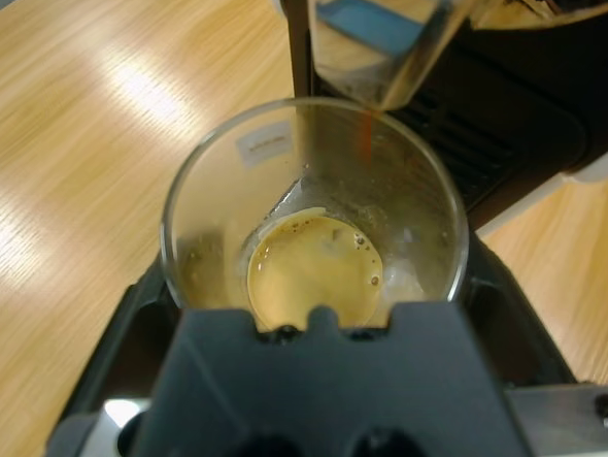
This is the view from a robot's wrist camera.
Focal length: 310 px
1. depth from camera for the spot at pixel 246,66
Approximately 239 mm.
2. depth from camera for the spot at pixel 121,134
Approximately 217 mm.
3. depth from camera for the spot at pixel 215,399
Approximately 44 mm.
